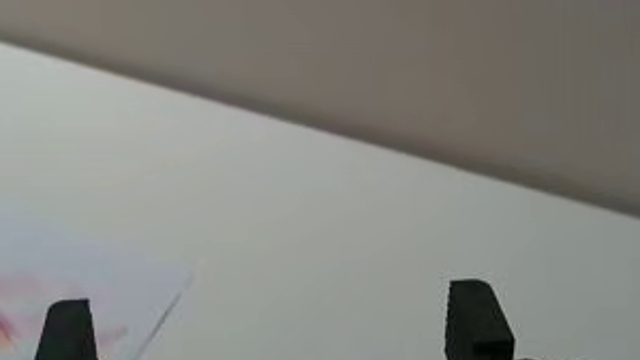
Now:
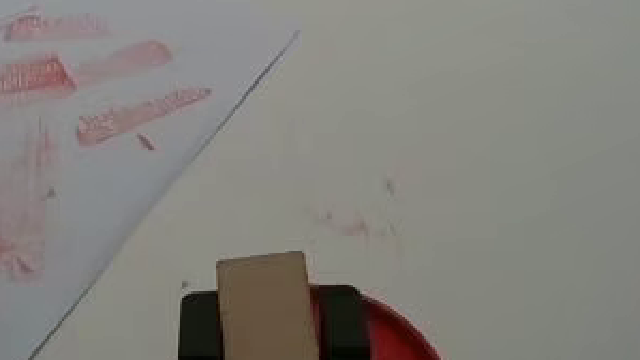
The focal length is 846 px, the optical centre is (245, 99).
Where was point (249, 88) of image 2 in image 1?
[157, 325]
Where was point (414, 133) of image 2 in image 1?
[289, 351]
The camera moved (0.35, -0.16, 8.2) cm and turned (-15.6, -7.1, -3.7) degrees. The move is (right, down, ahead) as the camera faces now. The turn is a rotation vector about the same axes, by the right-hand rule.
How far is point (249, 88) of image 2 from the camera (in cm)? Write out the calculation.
Match in image 1: (157, 325)
Lens distortion: small
Corrected for the turn = (157, 325) rotated by (15.6, 7.1, 3.7) degrees = (257, 86)
Shift in x = 257 - 249 = 8 px, too small to triangulate
Estimated depth ≈ 27.0 cm
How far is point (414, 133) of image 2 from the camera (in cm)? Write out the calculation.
Match in image 1: (289, 351)
Lens distortion: small
Corrected for the turn = (289, 351) rotated by (15.6, 7.1, 3.7) degrees = (383, 121)
Shift in x = 383 - 414 = -31 px
Pixels from centre = 383 - 245 = 138 px
Depth = (focal length × move right - pixels from centre × move ahead) / shift = (846 × 0.35 - 138 × 8.2) / (-31) = (296.1 - 1131.6) / (-31) = -835.5 / (-31) = 27.0 cm
